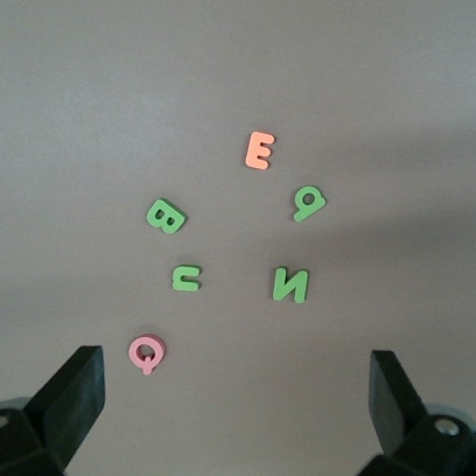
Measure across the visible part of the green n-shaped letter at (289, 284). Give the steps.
Real span ≈ 3.1 cm
Edge pixels: (274, 283), (306, 286)
Apparent span = sqrt((306 - 274)^2 + (286 - 283)^2) = 32 px
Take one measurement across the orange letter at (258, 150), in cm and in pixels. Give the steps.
Real span ≈ 3.2 cm
Edge pixels: (255, 168), (263, 133)
Apparent span = sqrt((263 - 255)^2 + (168 - 133)^2) = 36 px
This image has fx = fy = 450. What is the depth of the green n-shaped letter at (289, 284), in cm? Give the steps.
Distance = focal length * real span / apparent span = 450 * 3.1 / 32 = 43.6 cm
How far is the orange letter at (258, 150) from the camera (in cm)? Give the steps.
Distance = focal length * real span / apparent span = 450 * 3.2 / 36 = 40.0 cm
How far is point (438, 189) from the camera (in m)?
0.416
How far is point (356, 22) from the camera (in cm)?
39.5
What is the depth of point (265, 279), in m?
0.429
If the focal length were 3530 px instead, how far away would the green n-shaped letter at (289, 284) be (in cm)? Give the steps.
Distance = focal length * real span / apparent span = 3530 * 3.1 / 32 = 342.0 cm
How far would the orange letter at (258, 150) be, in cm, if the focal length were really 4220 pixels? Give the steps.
Distance = focal length * real span / apparent span = 4220 * 3.2 / 36 = 375.1 cm
